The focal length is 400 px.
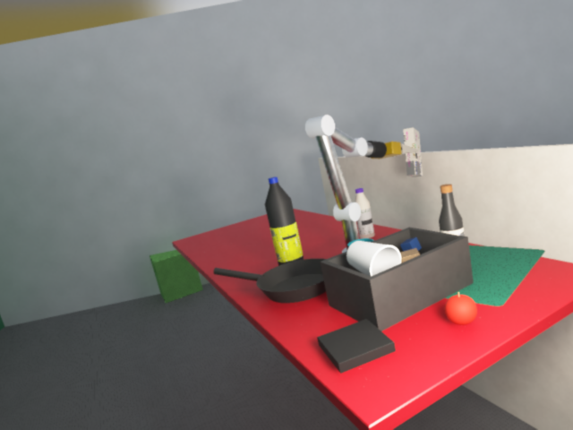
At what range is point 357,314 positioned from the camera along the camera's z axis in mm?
900

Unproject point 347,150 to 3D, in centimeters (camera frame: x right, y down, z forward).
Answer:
(20.5, -21.2, 132.8)

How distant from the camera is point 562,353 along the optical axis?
1328mm

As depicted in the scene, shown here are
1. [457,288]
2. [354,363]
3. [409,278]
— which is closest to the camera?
[354,363]

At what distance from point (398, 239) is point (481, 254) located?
10.04 inches

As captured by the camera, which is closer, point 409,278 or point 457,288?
point 409,278

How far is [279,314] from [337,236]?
64.2 cm

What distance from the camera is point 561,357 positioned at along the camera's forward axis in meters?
1.335

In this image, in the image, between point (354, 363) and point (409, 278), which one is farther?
point (409, 278)

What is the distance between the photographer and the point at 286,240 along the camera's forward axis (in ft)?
4.266

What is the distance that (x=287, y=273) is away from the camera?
4.161 ft

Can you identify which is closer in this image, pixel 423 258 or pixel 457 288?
pixel 423 258

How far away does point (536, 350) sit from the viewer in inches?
55.98

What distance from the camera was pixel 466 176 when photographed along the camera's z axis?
1.507m

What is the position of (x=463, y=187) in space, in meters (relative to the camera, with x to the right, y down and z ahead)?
(0.694, -0.107, 1.533)

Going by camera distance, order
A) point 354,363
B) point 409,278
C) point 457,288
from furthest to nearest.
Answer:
point 457,288, point 409,278, point 354,363

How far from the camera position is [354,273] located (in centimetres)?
86.9

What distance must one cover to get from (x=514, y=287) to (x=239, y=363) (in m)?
1.963

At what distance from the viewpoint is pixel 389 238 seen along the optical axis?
3.510 feet

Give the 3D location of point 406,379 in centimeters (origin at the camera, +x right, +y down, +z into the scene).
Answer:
(20.6, 28.0, 67.5)

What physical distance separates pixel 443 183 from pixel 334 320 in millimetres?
945

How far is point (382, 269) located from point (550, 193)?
70.2cm

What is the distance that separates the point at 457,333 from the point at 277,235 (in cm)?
66.4
